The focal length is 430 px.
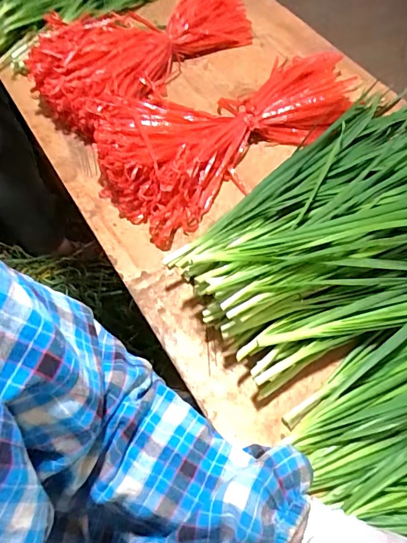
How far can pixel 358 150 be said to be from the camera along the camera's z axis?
1.619 feet

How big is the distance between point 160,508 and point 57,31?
1.922 feet

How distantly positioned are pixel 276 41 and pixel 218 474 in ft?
2.056

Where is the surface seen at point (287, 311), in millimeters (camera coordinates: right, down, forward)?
(80, 38, 397)

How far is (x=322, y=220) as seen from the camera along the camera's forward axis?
40.1 cm

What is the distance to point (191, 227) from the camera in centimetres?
49.3

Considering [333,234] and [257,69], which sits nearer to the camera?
[333,234]

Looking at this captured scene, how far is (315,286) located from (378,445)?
0.145 m

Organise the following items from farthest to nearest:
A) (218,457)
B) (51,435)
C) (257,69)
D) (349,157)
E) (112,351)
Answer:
(257,69) > (349,157) > (112,351) > (218,457) > (51,435)

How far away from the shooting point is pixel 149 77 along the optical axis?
1.909 feet

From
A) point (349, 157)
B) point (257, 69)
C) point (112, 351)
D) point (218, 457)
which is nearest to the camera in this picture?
point (218, 457)

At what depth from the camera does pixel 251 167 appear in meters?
0.549

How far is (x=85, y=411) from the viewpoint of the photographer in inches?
10.42

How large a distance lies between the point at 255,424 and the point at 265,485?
0.105m

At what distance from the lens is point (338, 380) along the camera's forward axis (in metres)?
0.393

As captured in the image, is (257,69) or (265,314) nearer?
(265,314)

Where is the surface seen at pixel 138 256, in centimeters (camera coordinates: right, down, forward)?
(-7.1, -1.7, 48.5)

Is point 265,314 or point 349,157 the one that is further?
point 349,157

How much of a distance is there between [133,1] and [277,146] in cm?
36.5

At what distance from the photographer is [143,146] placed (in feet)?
1.628

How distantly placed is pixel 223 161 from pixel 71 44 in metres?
0.250

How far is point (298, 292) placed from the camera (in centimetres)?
38.6

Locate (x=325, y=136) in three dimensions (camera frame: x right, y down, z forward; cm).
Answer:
(15.1, -16.5, 52.3)
